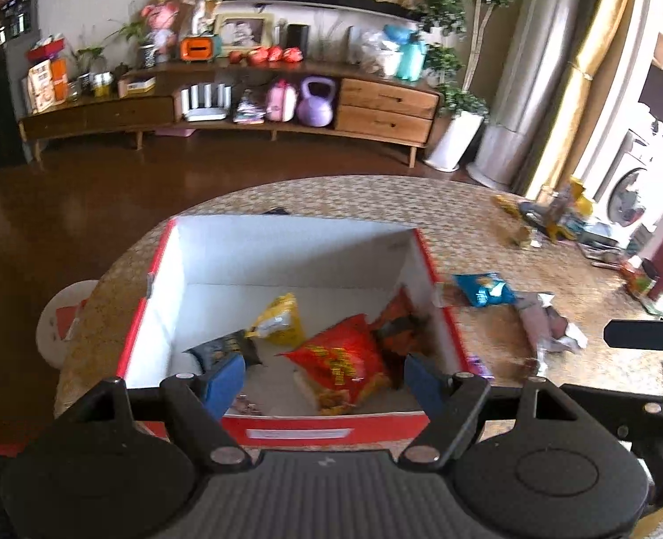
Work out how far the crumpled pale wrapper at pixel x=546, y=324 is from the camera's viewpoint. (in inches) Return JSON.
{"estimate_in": 15.0}
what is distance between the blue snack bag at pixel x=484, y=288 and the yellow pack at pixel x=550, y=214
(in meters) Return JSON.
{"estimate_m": 0.371}
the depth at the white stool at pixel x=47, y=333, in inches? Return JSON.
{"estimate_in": 23.2}
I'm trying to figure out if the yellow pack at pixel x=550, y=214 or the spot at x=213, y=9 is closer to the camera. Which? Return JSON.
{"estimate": "yellow pack at pixel x=550, y=214"}
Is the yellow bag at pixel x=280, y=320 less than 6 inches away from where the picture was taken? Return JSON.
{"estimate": false}
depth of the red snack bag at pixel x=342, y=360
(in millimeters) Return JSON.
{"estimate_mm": 278}
